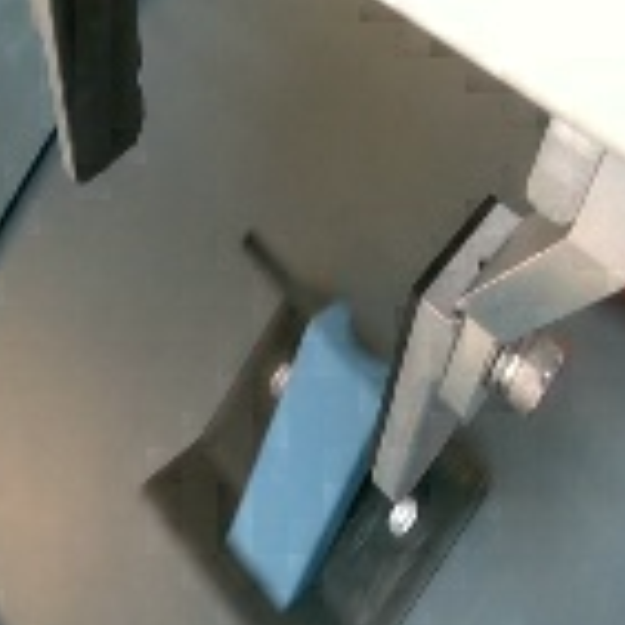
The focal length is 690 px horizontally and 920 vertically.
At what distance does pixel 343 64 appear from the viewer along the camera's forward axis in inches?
14.85

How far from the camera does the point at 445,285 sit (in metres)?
0.118

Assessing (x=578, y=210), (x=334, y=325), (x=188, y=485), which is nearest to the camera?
(x=578, y=210)

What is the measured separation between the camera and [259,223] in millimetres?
373

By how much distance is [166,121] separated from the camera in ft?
1.305

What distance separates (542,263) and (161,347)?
0.294 metres

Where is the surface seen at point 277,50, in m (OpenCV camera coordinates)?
(-0.020, -0.105, 0.388)

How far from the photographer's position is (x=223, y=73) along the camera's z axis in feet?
1.292

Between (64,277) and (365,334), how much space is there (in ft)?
0.589

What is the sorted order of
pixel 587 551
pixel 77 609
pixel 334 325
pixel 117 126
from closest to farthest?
1. pixel 117 126
2. pixel 334 325
3. pixel 587 551
4. pixel 77 609

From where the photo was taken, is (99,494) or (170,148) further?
(170,148)

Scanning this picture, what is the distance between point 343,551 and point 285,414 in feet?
0.239

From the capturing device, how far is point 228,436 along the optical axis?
349 mm

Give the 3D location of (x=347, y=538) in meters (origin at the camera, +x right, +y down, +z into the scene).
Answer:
(0.017, 0.080, 0.327)

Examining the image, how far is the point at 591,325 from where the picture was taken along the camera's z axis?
0.327 m

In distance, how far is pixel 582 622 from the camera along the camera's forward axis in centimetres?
30.6

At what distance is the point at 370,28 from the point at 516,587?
8.60 inches

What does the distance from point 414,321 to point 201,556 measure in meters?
0.220

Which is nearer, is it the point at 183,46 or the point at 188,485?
the point at 188,485

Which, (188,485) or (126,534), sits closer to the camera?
(188,485)

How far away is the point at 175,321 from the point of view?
1.230 ft

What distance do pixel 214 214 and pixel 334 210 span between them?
2.58 inches

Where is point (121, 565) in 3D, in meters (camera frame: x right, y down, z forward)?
(-0.103, 0.103, 0.358)
